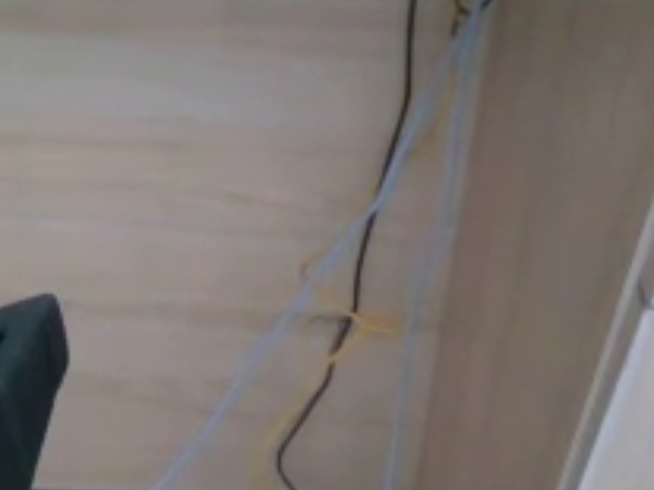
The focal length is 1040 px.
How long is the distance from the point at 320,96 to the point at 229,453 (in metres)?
0.510

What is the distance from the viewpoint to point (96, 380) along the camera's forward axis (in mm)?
1190

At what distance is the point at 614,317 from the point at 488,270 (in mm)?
346

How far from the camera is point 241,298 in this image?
1094mm

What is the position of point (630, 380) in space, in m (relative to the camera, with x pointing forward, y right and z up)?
(0.394, 0.117, -0.053)

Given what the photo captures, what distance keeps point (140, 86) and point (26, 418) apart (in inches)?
33.26

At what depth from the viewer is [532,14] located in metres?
0.655

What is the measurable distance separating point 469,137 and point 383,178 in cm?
9.0

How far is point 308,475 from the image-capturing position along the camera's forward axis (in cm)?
127.6

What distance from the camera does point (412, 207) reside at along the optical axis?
0.999 meters

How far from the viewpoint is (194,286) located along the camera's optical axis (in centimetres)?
108.5

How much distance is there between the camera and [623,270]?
0.407m

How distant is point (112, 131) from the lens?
97.3 cm

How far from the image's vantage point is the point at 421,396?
45.95 inches

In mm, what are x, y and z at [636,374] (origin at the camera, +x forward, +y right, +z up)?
(390, 118, -50)

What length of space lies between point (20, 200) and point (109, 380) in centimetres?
25.5

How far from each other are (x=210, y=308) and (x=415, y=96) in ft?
1.084

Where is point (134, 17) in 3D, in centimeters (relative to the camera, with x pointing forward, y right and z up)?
(90.0, -15.4, 18.2)
